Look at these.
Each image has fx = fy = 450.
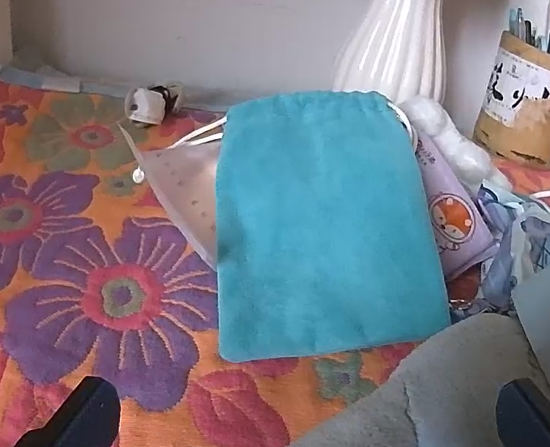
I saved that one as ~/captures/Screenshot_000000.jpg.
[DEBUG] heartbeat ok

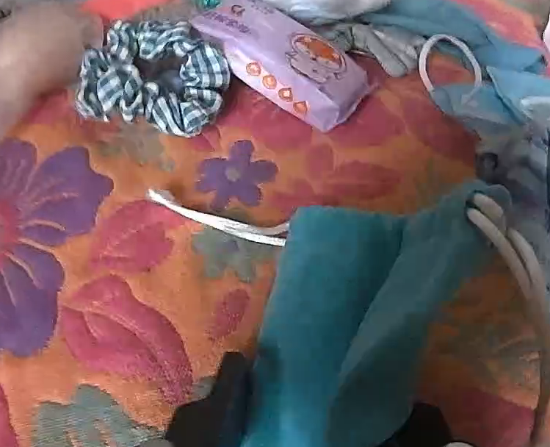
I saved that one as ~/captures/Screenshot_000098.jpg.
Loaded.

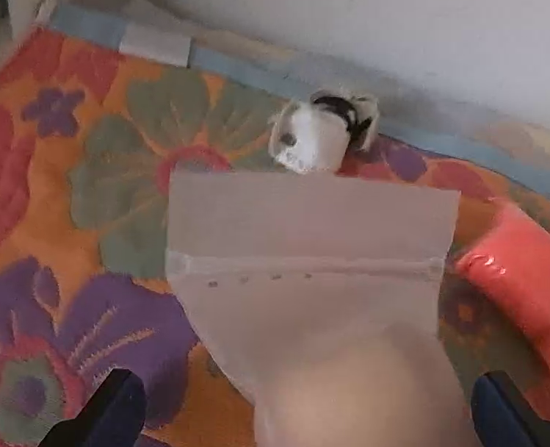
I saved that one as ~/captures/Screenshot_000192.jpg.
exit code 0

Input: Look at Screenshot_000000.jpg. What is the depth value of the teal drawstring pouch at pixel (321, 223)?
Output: 20.9 cm
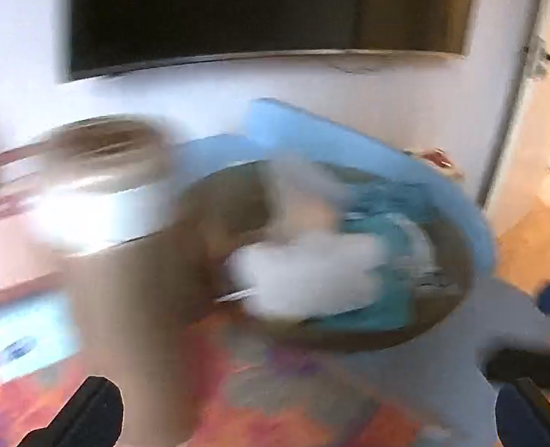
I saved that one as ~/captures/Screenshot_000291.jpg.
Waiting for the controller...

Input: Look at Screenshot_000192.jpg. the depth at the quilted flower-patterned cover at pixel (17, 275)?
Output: 13.8 cm
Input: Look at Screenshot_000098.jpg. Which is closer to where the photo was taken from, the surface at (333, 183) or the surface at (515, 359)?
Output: The surface at (515, 359)
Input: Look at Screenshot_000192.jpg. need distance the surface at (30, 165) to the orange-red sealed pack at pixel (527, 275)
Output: 19.1 cm
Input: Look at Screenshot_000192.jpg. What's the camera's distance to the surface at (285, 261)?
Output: 11.7 cm
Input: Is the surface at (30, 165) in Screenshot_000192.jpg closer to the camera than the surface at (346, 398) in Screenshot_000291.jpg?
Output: Yes
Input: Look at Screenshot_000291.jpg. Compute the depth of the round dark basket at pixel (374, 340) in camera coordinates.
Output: 30.0 cm
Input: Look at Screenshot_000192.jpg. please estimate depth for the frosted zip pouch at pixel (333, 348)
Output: 10.3 cm
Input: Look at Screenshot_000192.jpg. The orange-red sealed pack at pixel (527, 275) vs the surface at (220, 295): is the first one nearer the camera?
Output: No
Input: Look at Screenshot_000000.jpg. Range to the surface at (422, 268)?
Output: 20.1 cm
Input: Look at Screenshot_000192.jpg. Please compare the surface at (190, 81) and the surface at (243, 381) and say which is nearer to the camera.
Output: The surface at (243, 381)
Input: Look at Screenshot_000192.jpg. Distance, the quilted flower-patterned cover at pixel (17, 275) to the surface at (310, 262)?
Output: 10.1 cm
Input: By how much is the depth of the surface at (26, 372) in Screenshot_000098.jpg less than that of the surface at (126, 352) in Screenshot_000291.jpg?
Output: 8.1 cm
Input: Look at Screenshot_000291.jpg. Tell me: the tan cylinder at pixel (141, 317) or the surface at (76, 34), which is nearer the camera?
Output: The tan cylinder at pixel (141, 317)
